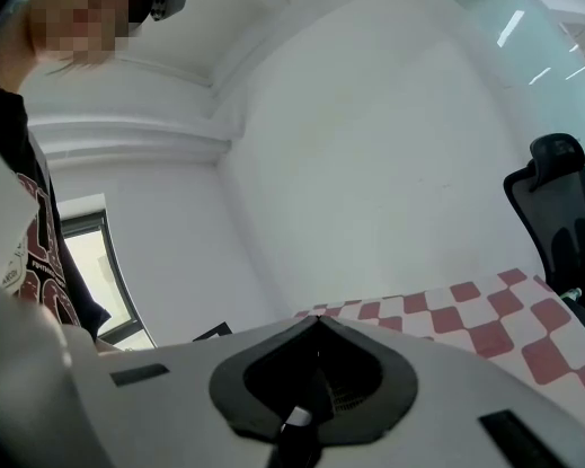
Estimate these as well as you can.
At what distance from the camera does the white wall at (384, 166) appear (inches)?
Approximately 31.6 in.
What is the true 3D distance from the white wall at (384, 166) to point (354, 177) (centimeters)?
The distance is about 18.5 cm.
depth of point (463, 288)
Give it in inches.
Roughly 12.0 in from the viewpoint.
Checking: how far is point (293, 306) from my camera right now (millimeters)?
Close to 1494 mm.
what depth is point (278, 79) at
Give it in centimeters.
102.4 cm, roughly.
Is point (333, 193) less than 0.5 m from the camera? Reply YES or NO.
NO
